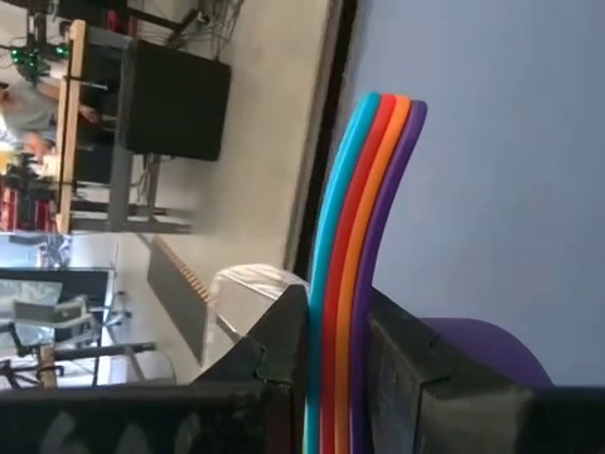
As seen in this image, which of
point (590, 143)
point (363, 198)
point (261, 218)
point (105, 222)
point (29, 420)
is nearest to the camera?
point (29, 420)

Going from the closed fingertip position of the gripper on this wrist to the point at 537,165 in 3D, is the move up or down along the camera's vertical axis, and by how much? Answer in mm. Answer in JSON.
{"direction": "up", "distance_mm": 54}

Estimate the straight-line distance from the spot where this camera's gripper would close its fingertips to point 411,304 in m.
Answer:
0.198

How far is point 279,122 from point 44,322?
2.976 meters

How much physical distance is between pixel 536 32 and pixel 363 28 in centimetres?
15.2

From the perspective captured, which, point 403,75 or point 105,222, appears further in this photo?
point 105,222

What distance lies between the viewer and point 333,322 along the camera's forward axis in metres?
0.083

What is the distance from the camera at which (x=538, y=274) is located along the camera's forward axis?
8.87 inches

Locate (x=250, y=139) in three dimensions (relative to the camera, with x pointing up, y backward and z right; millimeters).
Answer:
(488, -2275, -294)

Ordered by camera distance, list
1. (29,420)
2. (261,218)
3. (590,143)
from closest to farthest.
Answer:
(29,420) < (590,143) < (261,218)

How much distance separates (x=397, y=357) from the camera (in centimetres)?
6.9

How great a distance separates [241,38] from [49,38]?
1.053 meters

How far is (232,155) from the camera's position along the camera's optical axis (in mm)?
2438

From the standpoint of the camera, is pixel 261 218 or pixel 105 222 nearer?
pixel 261 218

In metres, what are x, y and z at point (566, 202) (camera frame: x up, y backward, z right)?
(0.013, -0.217, 0.139)

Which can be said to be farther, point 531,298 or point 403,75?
point 403,75

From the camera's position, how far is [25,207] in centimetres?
265.6

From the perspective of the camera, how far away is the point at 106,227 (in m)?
2.422

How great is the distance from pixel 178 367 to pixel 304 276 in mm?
2776

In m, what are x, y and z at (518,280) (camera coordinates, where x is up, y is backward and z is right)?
(-0.030, -0.234, 0.123)

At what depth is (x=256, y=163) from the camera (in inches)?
86.91

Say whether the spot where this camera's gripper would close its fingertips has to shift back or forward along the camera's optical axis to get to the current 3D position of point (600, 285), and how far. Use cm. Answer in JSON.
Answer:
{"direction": "forward", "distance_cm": 9.2}

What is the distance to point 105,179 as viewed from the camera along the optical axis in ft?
7.868

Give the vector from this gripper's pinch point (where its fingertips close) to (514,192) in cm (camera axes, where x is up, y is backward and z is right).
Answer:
(4.0, -13.0, 11.6)

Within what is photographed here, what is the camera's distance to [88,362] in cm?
317.3

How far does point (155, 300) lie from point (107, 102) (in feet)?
5.424

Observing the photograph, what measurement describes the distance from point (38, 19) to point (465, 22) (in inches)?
102.95
